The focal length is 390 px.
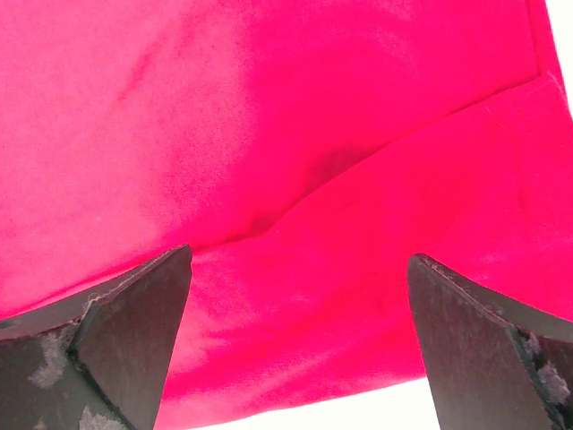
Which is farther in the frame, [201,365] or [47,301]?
[47,301]

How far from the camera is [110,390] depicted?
91mm

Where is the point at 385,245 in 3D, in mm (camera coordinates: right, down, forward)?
(47, 14, 182)

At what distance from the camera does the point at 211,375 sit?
228 millimetres

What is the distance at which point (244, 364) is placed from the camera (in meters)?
0.220

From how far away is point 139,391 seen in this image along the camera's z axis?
0.350ft

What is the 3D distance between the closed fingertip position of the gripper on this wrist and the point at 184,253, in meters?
0.042

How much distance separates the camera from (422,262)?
13.0cm

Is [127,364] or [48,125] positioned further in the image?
[48,125]

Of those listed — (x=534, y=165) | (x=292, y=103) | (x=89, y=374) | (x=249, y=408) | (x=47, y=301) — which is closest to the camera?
(x=89, y=374)

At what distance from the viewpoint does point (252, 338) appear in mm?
217

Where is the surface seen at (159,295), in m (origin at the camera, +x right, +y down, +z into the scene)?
(-0.039, 0.025, 0.121)

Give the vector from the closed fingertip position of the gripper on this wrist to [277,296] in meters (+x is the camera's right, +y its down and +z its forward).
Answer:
(-0.008, 0.026, 0.057)

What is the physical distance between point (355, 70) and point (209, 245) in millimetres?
118

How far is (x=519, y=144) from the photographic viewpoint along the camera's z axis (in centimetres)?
15.4

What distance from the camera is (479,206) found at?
0.539 ft

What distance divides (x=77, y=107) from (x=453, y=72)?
20.6 cm

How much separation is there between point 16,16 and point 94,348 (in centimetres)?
24.5

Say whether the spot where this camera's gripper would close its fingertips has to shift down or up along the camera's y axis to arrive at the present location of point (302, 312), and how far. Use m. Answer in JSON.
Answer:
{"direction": "down", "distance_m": 0.034}

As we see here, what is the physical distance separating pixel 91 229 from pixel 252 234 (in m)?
0.110

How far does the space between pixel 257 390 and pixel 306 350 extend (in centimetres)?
3.9

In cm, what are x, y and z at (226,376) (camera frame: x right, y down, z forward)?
(-3.4, 9.3, 22.3)

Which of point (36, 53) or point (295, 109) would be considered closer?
point (295, 109)

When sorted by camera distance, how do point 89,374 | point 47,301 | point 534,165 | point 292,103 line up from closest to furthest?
point 89,374 → point 534,165 → point 292,103 → point 47,301

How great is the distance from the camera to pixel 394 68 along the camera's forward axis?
0.167 metres

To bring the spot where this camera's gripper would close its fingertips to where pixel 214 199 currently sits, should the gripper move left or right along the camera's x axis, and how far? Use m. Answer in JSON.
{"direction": "left", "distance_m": 0.043}

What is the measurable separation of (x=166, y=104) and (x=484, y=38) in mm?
157
